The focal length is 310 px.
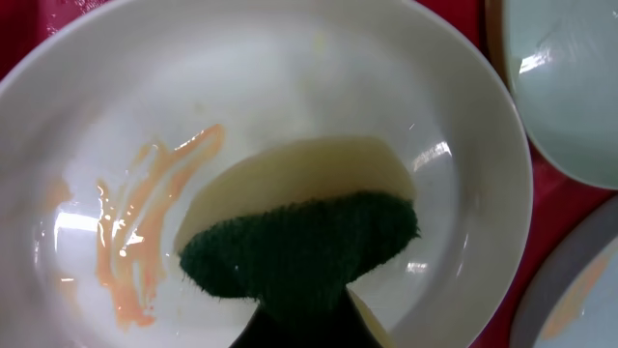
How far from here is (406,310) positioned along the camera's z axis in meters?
0.150

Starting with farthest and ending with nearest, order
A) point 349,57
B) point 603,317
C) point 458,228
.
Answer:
1. point 603,317
2. point 458,228
3. point 349,57

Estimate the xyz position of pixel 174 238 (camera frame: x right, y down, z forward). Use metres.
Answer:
(-0.049, 0.023, 0.113)

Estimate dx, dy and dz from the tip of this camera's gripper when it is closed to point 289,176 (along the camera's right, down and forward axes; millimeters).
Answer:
(-6, -33, 5)

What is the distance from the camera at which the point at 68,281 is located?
0.111m

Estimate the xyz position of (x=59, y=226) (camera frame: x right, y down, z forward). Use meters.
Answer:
(-0.083, 0.017, 0.103)

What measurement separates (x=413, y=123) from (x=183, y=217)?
3.57 inches

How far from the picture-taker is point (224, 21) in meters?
0.092

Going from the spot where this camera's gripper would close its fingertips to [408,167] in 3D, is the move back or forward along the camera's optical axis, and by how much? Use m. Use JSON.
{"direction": "forward", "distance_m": 0.028}

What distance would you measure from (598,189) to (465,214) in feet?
0.253

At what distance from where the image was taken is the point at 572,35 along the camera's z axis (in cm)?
11.4

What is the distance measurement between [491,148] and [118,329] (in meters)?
0.160

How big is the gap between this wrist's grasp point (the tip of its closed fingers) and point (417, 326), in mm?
84

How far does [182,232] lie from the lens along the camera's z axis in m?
0.110

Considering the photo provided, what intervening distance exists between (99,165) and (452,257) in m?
0.144

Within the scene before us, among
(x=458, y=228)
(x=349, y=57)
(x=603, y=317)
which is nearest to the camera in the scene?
(x=349, y=57)

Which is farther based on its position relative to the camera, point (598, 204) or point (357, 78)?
point (598, 204)

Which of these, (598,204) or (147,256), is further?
(598,204)

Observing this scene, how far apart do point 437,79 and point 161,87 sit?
0.092 metres

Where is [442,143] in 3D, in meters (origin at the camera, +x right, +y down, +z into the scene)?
(0.052, -0.012, 0.123)

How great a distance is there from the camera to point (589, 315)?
0.624 feet

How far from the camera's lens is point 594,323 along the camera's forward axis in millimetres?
195

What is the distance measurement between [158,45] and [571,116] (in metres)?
0.156

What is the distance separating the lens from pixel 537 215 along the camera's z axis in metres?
0.149

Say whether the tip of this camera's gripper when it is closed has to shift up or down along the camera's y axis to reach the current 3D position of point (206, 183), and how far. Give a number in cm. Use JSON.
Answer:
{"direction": "up", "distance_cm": 3.1}

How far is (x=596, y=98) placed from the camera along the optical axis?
0.128 metres

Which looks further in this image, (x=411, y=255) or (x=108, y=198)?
(x=411, y=255)
